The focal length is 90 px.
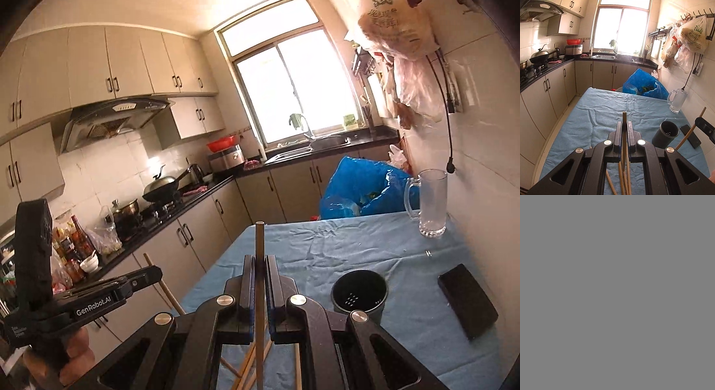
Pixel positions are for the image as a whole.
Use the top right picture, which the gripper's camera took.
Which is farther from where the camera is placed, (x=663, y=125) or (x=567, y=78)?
(x=567, y=78)

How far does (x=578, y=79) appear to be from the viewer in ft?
5.338

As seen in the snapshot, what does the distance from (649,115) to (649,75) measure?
1.664 ft

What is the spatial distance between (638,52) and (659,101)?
62.47 inches

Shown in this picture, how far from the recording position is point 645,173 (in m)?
0.046

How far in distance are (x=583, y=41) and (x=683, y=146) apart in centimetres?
230.9

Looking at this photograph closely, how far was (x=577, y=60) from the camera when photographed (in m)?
1.430

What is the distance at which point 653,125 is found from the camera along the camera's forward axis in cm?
42.6

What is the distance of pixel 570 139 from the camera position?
300mm

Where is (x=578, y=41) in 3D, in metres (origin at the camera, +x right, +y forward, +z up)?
(-0.820, 1.491, 1.138)

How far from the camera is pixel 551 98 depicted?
964 millimetres

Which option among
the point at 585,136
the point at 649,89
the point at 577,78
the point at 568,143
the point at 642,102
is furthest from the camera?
the point at 577,78

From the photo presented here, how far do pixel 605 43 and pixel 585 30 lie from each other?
60.3 centimetres

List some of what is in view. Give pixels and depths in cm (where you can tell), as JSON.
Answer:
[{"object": "black phone", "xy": [690, 136]}, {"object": "glass mug", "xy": [678, 99]}, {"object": "blue cloth", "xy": [603, 114], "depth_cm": 45.3}, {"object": "dark cup", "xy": [665, 135], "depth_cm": 26.4}]

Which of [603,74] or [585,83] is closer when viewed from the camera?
[603,74]

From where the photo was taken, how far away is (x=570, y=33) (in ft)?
4.248

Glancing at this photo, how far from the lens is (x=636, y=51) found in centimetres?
183.2

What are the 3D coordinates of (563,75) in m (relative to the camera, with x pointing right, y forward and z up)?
(-0.811, 1.185, 0.326)
